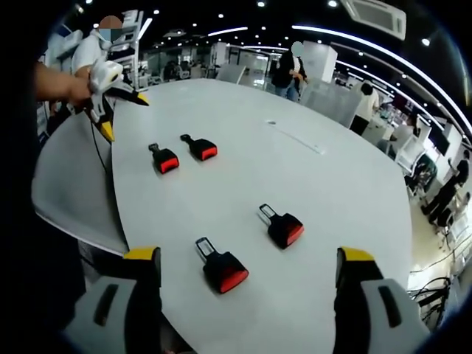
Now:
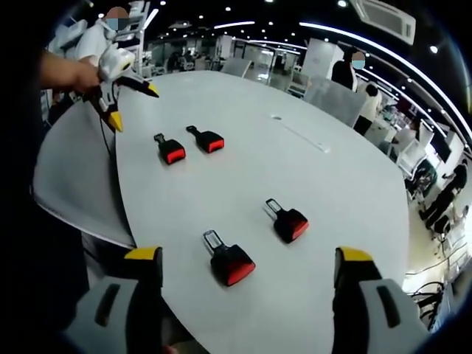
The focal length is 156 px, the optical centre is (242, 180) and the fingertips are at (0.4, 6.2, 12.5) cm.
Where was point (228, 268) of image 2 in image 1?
[221, 275]
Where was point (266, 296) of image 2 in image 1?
[262, 302]
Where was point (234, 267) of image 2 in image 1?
[226, 274]
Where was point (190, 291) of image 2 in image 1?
[184, 298]
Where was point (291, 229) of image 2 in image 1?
[286, 234]
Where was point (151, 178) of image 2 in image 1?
[146, 188]
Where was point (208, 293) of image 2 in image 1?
[202, 301]
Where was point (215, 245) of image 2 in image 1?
[208, 253]
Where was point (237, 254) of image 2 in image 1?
[229, 261]
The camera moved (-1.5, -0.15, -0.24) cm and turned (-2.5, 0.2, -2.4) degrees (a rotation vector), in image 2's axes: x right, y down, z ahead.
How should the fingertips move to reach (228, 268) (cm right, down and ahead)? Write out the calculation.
Match in image 1: (221, 275)
Lens distortion: too large to triangulate
Estimated depth ≈ 17.8 cm
Right of the camera ≈ -1.8 cm
Down from the camera ≈ 11.4 cm
Offset = (right, down, depth) - fingertips = (-1.8, 11.4, 17.8) - (0.4, 6.2, 12.5) = (-2.2, 5.2, 5.3) cm
Between the fingers? no
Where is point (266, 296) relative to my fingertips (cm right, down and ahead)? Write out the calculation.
Match in image 1: (262, 302)
Lens distortion: too large to triangulate
Estimated depth ≈ 17.7 cm
Right of the camera ≈ 3.5 cm
Down from the camera ≈ 16.6 cm
Offset = (right, down, depth) - fingertips = (3.5, 16.6, 17.7) - (0.4, 6.2, 12.5) = (3.1, 10.4, 5.2) cm
Between the fingers? no
